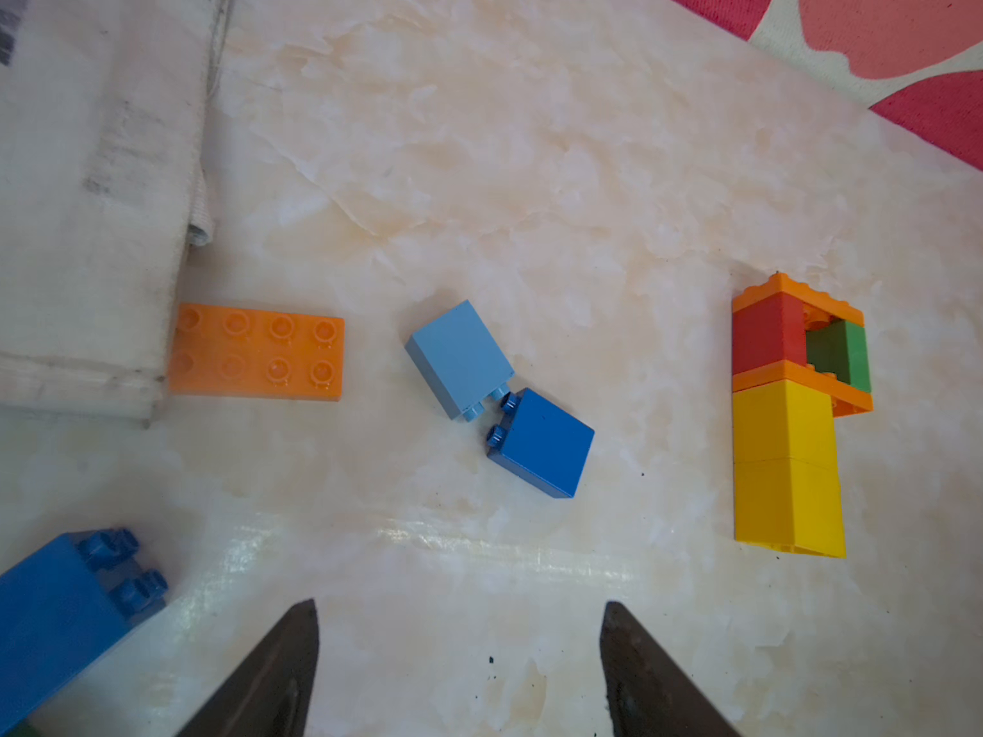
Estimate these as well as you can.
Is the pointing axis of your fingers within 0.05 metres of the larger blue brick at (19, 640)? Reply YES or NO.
NO.
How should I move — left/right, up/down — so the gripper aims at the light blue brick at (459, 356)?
Getting the TCP in line with the light blue brick at (459, 356) takes 0.00 metres to the left and 0.01 metres up.
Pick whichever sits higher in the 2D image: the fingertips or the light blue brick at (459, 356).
In the 2D image, the light blue brick at (459, 356) appears higher than the fingertips.
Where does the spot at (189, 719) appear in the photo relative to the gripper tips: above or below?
In the photo, the spot at (189, 719) is below the gripper tips.
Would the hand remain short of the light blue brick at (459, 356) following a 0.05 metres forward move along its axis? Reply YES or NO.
YES.
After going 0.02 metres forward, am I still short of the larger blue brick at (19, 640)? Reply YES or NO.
NO.
